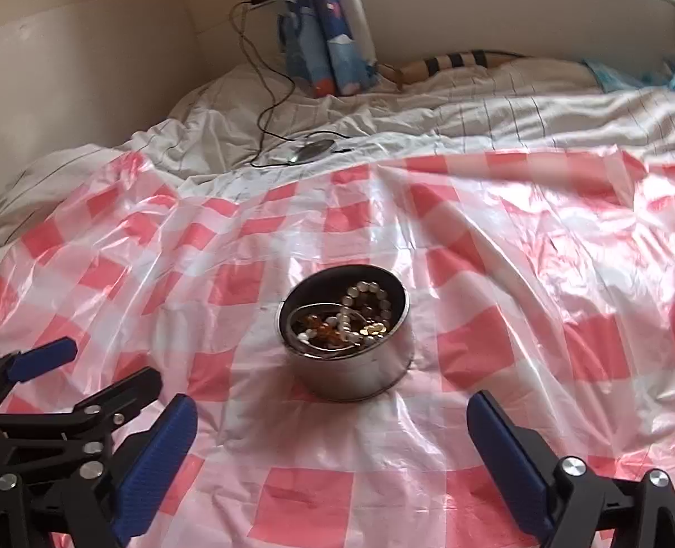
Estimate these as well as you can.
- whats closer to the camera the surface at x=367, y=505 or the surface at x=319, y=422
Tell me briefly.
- The surface at x=367, y=505.
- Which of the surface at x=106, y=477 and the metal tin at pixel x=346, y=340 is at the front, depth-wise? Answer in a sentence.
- The surface at x=106, y=477 is the nearer one.
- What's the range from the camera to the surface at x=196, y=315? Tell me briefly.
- About 13.0in from the camera.
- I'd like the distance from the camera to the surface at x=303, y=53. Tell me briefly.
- 30.7in or so.
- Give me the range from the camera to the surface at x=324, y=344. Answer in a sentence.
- I'd say 9.5in.
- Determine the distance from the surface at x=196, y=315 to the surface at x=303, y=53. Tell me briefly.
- Roughly 30.5in in a straight line.
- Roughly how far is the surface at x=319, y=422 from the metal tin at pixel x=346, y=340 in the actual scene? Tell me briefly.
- Approximately 2.4in.
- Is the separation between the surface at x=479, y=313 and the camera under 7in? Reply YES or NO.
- NO.
